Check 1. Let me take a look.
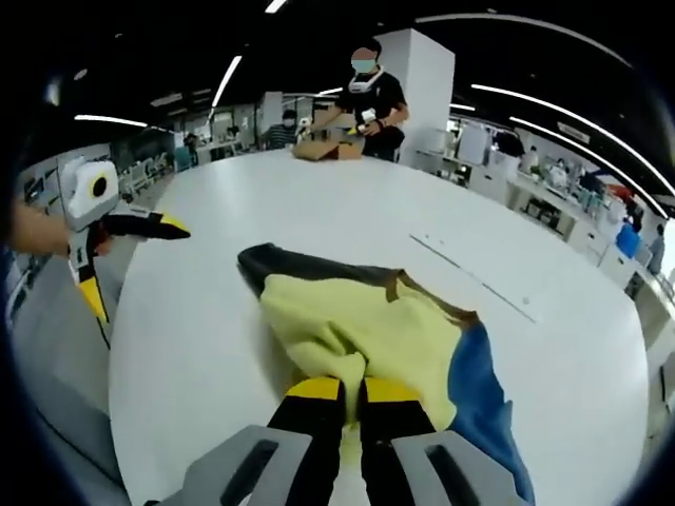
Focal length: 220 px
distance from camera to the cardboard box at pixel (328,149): 103.3 cm
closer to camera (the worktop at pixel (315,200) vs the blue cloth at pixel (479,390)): The blue cloth
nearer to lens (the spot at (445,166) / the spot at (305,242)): The spot at (305,242)
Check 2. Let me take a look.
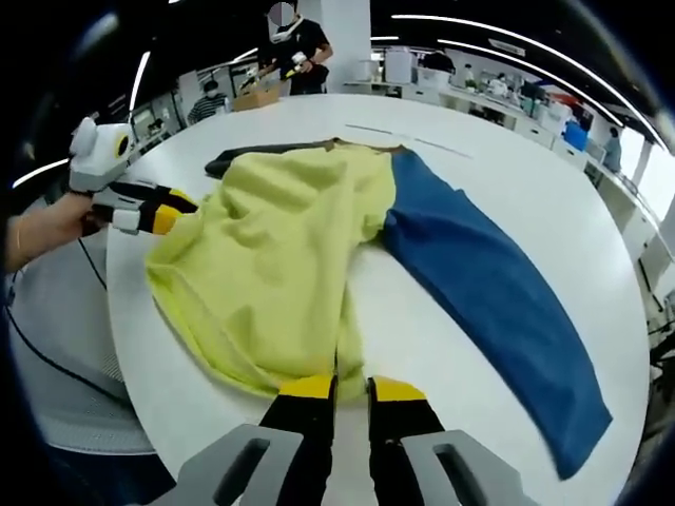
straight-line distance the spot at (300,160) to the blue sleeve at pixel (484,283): 22.2 cm
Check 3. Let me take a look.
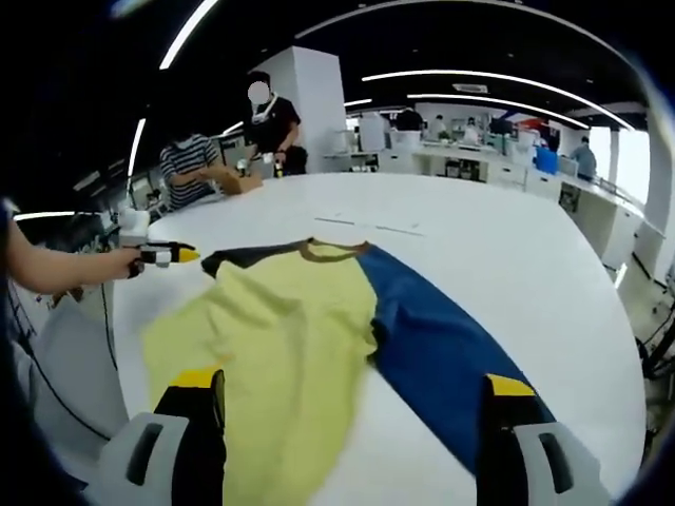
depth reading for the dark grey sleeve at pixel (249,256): 41.1 cm
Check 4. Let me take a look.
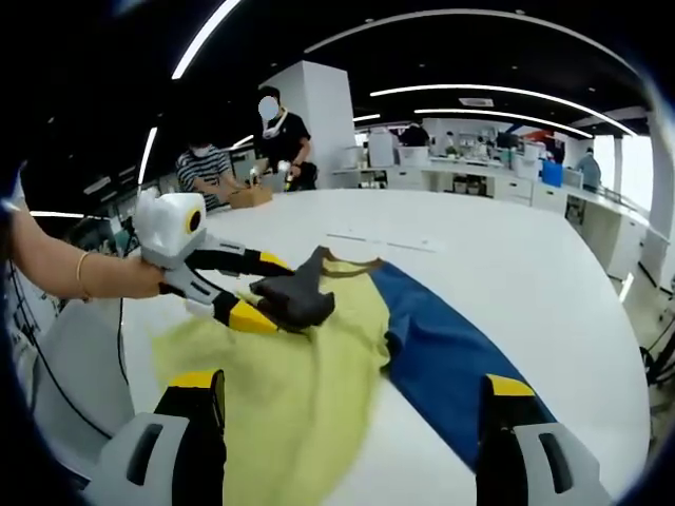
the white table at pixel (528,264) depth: 34.6 cm
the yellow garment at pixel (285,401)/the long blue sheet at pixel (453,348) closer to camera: The yellow garment
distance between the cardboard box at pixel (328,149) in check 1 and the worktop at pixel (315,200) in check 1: 66.0 cm
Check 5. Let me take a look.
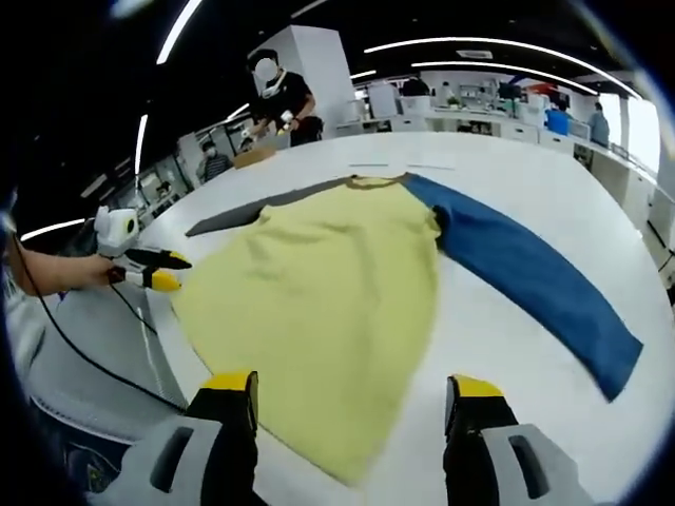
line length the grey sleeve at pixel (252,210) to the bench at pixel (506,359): 50.6 cm
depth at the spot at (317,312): 19.3 cm
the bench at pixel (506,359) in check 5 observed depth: 12.0 cm
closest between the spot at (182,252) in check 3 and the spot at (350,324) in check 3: The spot at (350,324) in check 3
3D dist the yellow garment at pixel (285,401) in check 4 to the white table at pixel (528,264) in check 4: 47.6 cm
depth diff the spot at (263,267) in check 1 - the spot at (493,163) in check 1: -138.4 cm
